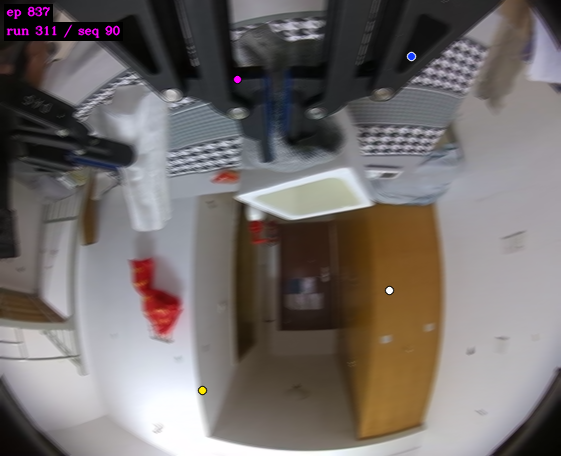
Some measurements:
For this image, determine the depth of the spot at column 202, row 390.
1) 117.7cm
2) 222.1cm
1) 117.7cm
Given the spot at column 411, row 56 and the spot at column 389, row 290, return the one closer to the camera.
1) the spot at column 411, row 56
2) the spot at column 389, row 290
1) the spot at column 411, row 56
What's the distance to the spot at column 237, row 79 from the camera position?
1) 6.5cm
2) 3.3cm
1) 6.5cm
